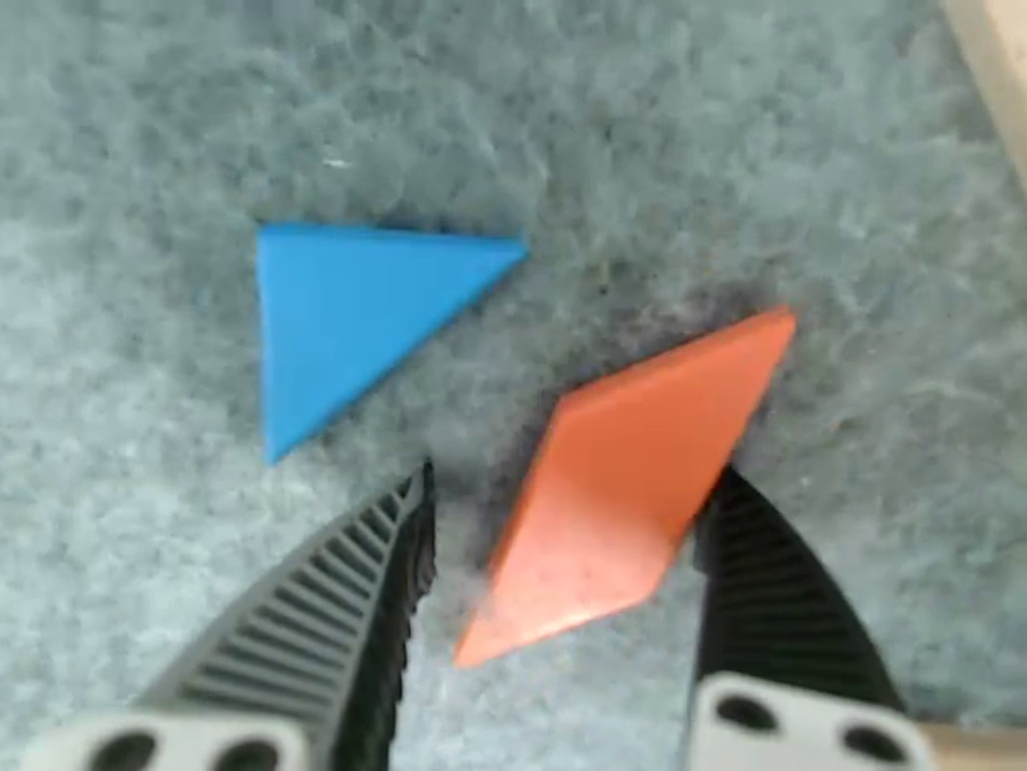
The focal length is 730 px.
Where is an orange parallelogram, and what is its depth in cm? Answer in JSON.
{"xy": [636, 445], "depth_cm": 10.0}
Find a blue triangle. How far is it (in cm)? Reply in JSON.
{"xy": [350, 296], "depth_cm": 9.2}
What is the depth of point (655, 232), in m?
0.097
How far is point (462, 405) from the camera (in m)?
0.109
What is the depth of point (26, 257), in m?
0.100
